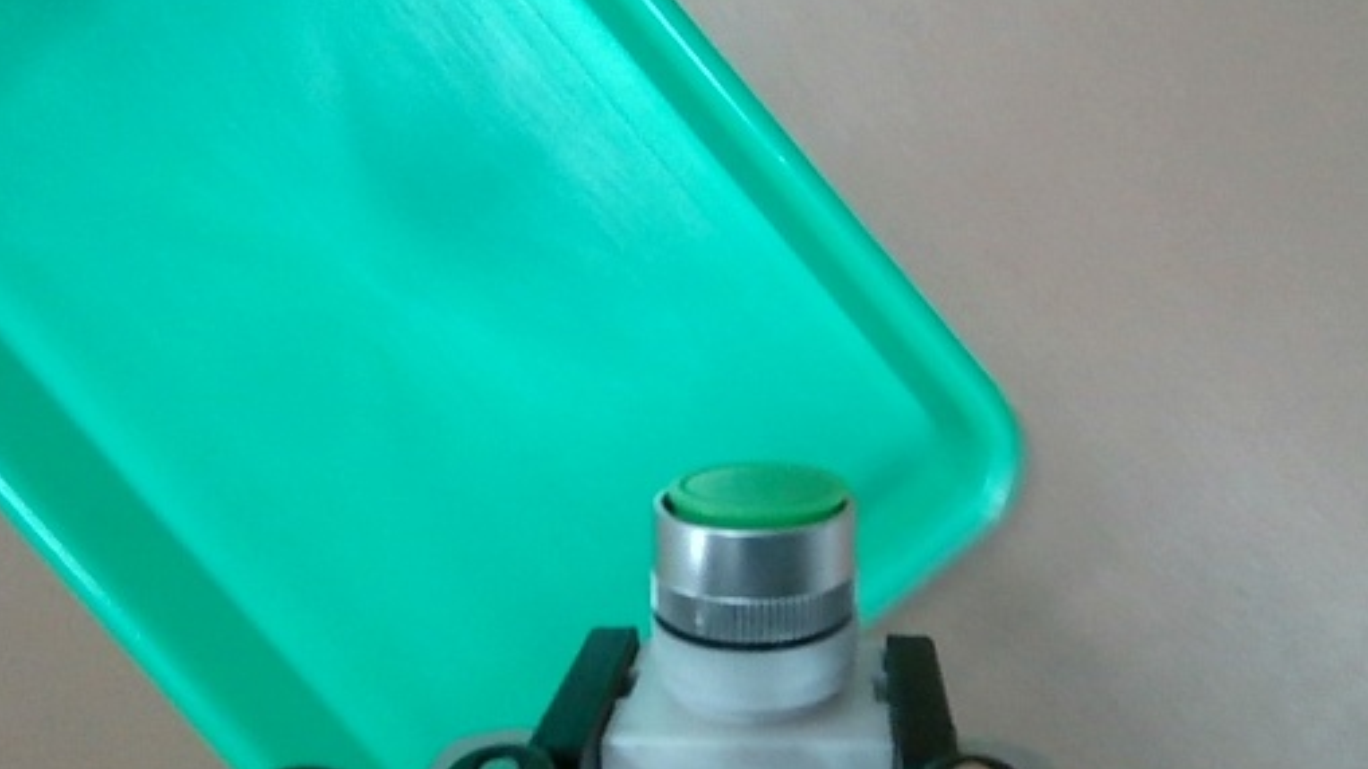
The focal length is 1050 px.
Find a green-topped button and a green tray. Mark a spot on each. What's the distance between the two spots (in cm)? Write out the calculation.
Green-topped button: pixel (748, 496), depth ~ 14.4 cm
Green tray: pixel (391, 246), depth ~ 31.8 cm
Offset in the image plane ~ 13.3 cm
Depth offset = 31.8 - 14.4 = 17.4 cm
Straight-line distance = sqrt(offset in the image plane**2 + depth offset**2) = sqrt(13.3**2 + 17.4**2) = 21.9 cm
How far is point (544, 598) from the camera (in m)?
0.330
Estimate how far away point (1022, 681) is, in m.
0.327
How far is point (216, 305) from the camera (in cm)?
32.3
